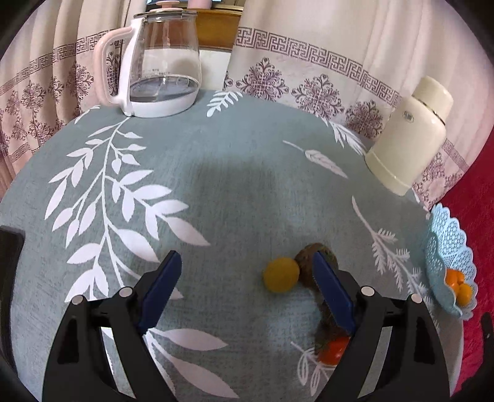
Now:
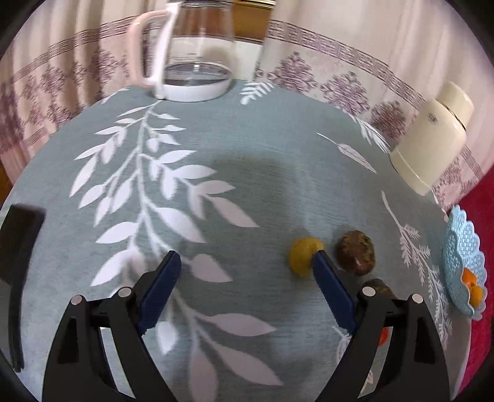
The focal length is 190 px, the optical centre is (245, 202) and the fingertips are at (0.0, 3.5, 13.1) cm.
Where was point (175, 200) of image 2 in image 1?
[132, 222]
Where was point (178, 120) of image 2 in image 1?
[142, 138]
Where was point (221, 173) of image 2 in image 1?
[178, 191]
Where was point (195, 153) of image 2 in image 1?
[154, 173]
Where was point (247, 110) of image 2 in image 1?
[213, 122]
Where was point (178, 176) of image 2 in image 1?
[137, 197]
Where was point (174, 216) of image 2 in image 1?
[132, 237]
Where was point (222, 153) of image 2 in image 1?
[181, 171]
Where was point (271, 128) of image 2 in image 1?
[236, 140]
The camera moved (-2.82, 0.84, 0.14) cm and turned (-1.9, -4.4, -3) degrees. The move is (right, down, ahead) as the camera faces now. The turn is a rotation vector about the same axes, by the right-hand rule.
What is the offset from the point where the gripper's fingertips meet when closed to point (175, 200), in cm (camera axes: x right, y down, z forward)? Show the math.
In image 1: (132, 222)
Lens distortion: too large to triangulate
Depth ≈ 15.0 cm
Right of the camera ≈ -5.8 cm
Down from the camera ≈ -0.1 cm
Offset = (right, down, depth) - fingertips = (-5.8, -0.1, 15.0) - (0.0, 3.5, 13.1) = (-5.8, -3.6, 1.9) cm
Would closing now pinch that exact spot? no
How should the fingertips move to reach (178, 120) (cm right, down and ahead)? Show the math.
In image 1: (142, 138)
Lens distortion: too large to triangulate
Depth ≈ 22.3 cm
Right of the camera ≈ -8.7 cm
Down from the camera ≈ -10.8 cm
Offset = (right, down, depth) - fingertips = (-8.7, -10.8, 22.3) - (0.0, 3.5, 13.1) = (-8.7, -14.3, 9.2) cm
Would closing now pinch that exact spot? no
